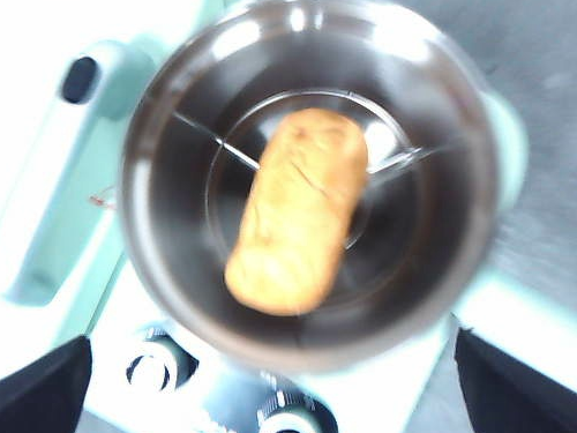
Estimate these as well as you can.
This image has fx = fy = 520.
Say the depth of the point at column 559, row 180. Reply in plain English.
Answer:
From where the picture was taken, the point at column 559, row 180 is about 12.8 inches away.
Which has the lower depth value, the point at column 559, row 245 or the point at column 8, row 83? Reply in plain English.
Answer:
Of the two, the point at column 559, row 245 and the point at column 8, row 83, the one nearest the camera is the point at column 8, row 83.
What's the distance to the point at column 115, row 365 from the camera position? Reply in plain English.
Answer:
The point at column 115, row 365 has a depth from the camera of 11.7 inches.
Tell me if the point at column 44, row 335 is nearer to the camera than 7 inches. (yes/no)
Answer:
No
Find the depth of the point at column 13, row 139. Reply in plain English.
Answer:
The range from the camera to the point at column 13, row 139 is 10.7 inches.
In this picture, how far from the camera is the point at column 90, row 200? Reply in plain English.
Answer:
From the viewpoint of this photo, the point at column 90, row 200 is 10.5 inches away.
